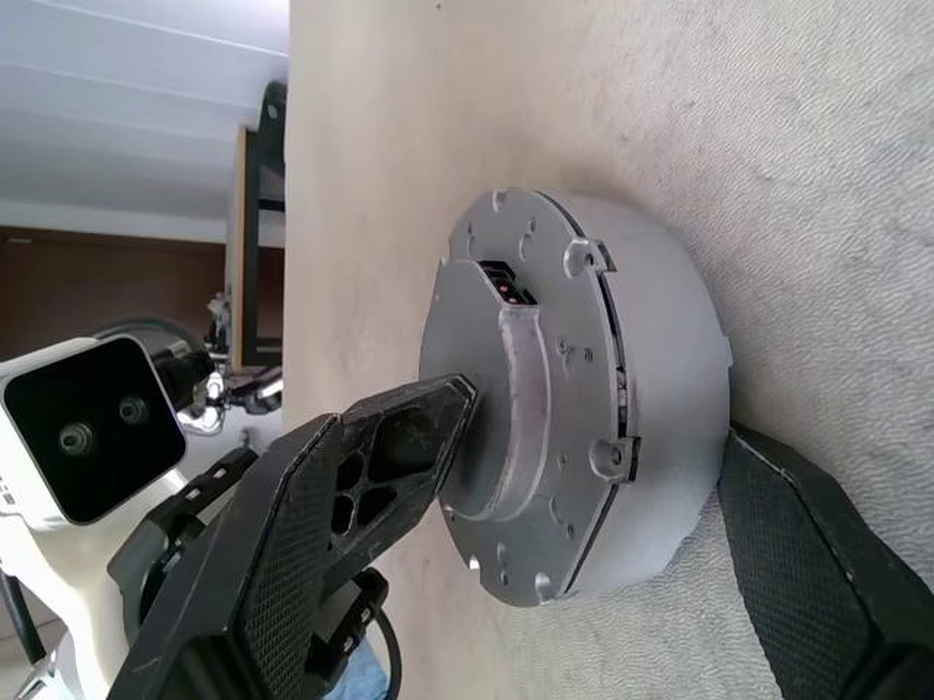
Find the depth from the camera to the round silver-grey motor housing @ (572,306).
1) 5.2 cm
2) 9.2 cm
2) 9.2 cm
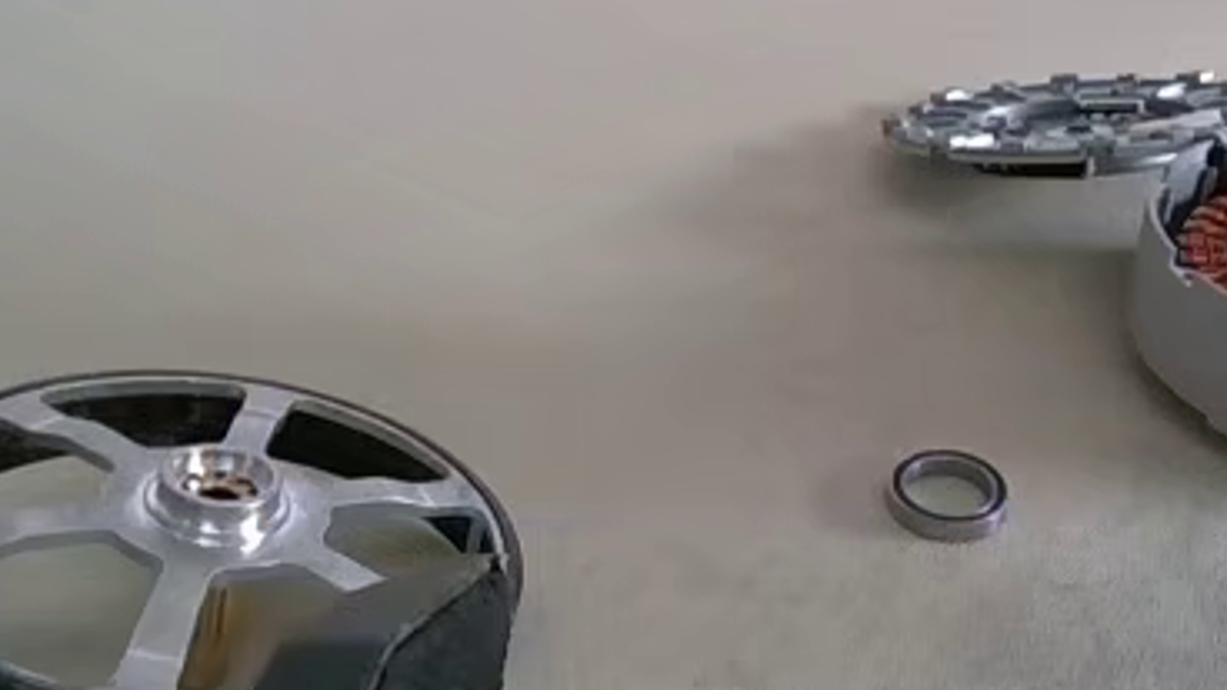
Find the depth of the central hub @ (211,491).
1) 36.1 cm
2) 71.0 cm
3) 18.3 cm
3) 18.3 cm
